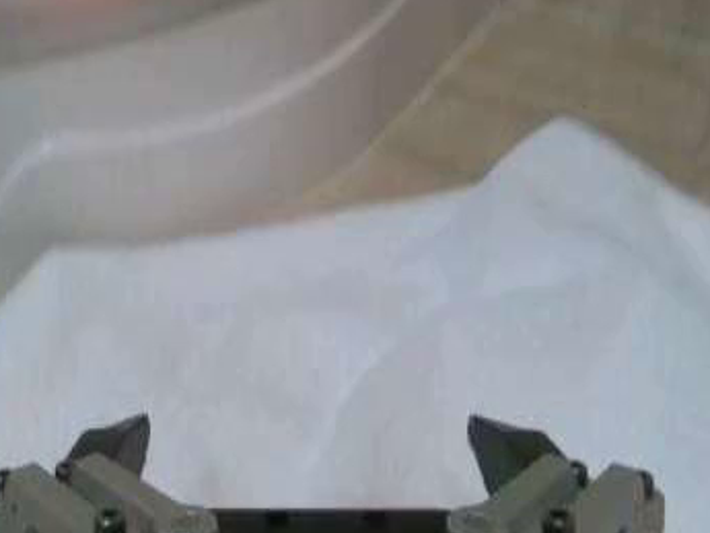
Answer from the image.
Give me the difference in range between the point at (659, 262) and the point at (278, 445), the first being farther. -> Roughly 7.3 centimetres.
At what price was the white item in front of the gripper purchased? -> The photo cannot show its price.
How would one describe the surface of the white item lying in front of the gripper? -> It is plain white with soft creases and folds.
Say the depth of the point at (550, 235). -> Roughly 48.0 centimetres.
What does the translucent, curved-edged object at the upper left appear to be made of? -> Translucent plastic
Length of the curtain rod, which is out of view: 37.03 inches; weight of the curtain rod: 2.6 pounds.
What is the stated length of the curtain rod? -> 37.03 inches
